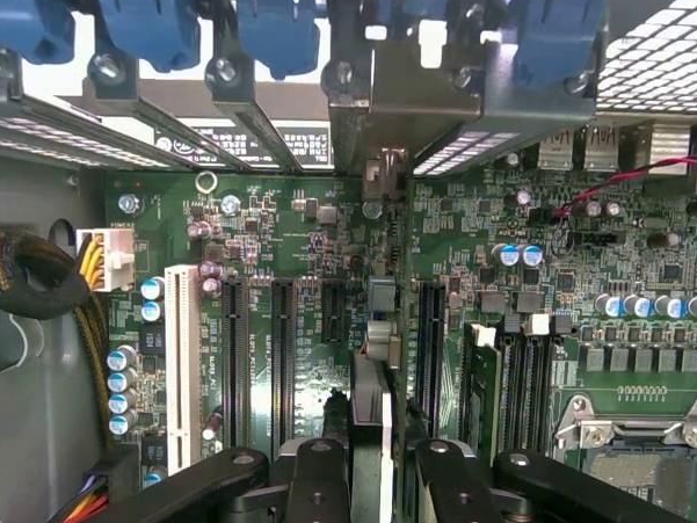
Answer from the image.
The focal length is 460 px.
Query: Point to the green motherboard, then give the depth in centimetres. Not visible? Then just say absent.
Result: [270, 233], 19 cm
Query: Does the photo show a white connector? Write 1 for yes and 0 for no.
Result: 1
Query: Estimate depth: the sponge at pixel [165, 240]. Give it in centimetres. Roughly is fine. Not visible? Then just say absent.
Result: absent
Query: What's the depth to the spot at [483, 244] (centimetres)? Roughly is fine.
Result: 19 cm
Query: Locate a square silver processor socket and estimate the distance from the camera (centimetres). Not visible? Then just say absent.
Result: [640, 449], 20 cm
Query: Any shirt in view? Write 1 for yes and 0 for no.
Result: 0
